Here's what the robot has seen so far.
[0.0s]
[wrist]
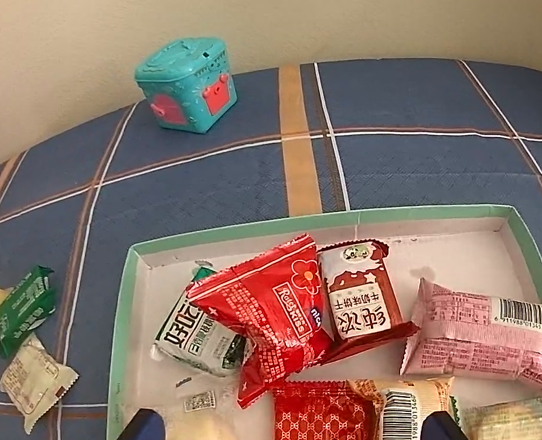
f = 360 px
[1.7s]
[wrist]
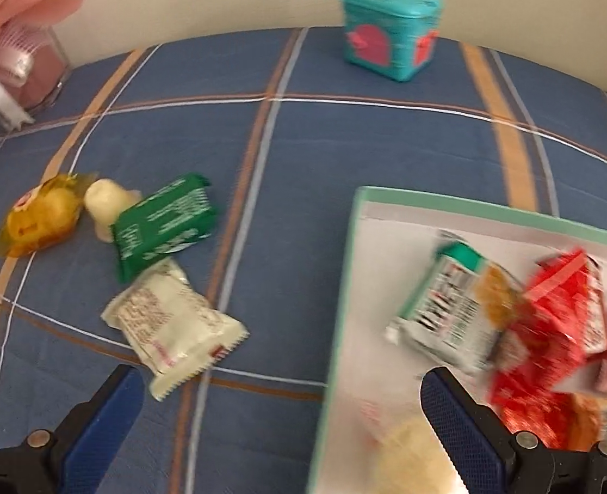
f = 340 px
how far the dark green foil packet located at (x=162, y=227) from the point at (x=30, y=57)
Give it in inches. About 12.2 in
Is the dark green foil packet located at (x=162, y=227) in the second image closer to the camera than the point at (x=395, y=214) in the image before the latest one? Yes
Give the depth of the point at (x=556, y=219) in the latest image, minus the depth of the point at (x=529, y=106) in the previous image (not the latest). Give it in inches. -6.7 in
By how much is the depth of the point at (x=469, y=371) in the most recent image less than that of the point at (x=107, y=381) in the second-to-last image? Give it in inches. 3.1 in
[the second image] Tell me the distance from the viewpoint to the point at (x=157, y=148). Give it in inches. About 10.4 in
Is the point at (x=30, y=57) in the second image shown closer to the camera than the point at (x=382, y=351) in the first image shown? No
